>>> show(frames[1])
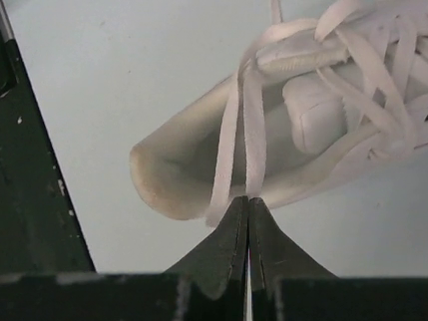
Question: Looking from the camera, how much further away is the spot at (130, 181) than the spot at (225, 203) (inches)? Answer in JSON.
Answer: {"answer_in": 6.2}

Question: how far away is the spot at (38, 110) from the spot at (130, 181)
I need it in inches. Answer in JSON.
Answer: {"answer_in": 4.7}

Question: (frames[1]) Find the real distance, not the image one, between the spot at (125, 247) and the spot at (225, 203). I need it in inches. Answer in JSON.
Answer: {"answer_in": 7.5}

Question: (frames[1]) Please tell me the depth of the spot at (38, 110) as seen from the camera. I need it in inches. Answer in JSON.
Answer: {"answer_in": 14.8}

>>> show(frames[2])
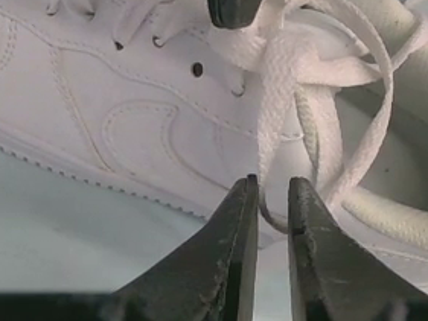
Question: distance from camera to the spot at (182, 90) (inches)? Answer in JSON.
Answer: {"answer_in": 6.3}

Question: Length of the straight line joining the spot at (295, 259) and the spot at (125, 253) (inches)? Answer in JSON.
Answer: {"answer_in": 6.0}

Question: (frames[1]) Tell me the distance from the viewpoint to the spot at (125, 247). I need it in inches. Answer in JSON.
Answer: {"answer_in": 13.4}

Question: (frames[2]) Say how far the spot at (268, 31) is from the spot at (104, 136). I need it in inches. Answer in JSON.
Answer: {"answer_in": 2.9}

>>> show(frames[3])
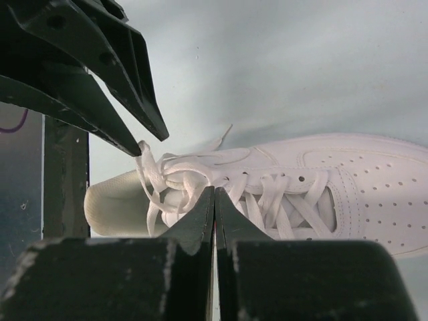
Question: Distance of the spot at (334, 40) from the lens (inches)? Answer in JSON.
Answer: {"answer_in": 9.5}

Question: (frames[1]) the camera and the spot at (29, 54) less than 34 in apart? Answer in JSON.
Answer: {"answer": true}

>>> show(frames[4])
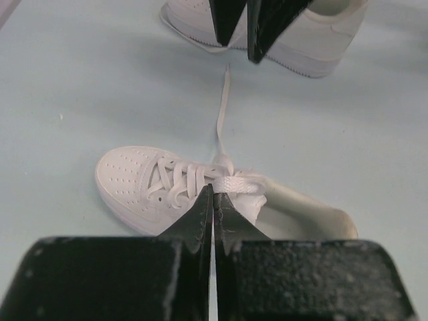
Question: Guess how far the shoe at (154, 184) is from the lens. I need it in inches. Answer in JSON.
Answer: {"answer_in": 10.6}

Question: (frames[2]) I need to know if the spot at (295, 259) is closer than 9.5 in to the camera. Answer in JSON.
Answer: {"answer": true}

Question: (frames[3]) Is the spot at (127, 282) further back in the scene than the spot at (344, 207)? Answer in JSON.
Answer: {"answer": false}

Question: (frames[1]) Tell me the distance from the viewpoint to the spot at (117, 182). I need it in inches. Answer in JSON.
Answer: {"answer_in": 13.5}

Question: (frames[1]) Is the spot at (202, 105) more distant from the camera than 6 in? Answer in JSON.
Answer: {"answer": true}

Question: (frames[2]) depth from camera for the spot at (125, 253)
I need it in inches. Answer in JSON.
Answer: {"answer_in": 9.5}

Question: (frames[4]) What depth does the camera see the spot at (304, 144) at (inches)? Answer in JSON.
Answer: {"answer_in": 14.1}

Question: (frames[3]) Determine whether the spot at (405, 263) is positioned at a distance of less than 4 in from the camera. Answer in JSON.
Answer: {"answer": false}

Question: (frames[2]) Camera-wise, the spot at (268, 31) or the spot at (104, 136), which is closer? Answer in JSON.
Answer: {"answer": "spot at (268, 31)"}

